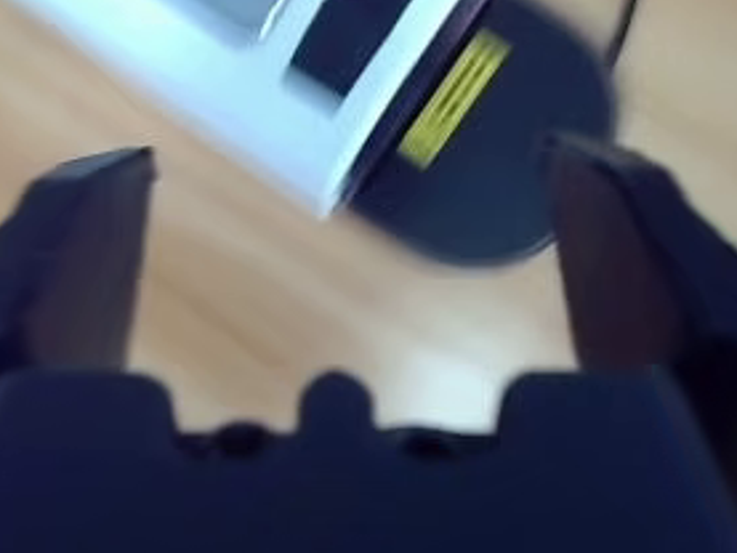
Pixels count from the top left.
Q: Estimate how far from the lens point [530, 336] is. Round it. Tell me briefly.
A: Maybe 45 cm.
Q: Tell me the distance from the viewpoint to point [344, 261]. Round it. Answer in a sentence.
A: That's 44 cm.
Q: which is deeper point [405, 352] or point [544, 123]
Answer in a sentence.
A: Point [405, 352] is deeper.
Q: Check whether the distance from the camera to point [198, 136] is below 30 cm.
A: no
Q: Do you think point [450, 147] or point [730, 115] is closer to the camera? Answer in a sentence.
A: Point [450, 147] is closer to the camera.
